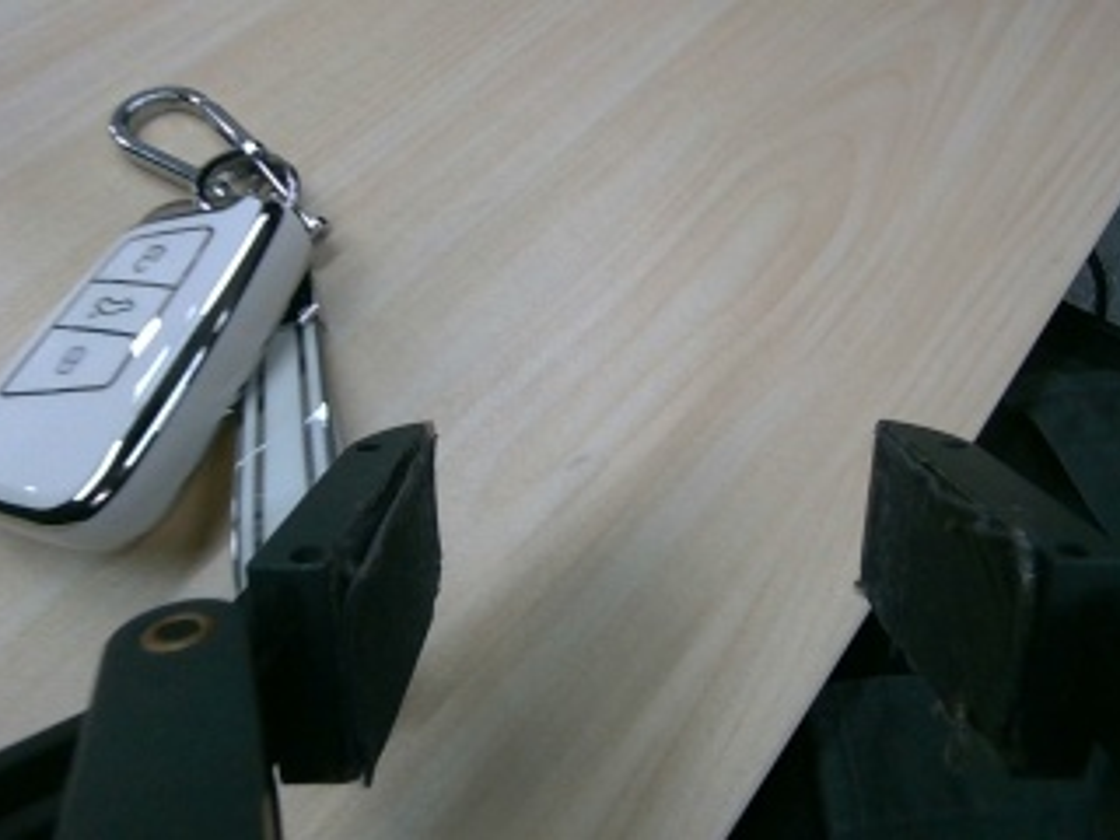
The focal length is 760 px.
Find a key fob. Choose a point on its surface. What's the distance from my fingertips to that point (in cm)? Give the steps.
Where the fingertips would meet: at (660, 470), depth ≈ 11.4 cm
Key fob: at (71, 453), depth ≈ 11.5 cm
Ahead = object depth - fingertip depth = 11.5 - 11.4 = 0.1 cm
Right of the fingertips ≈ -9.0 cm
Down from the fingertips ≈ -0.2 cm
Total distance = sqrt(ahead^2 + right^2 + down^2) = sqrt(0.1^2 + (-9.0)^2 + (-0.2)^2) = 9.0 cm
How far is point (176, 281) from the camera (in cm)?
12.9
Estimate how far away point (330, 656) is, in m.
0.068
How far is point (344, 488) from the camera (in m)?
0.082
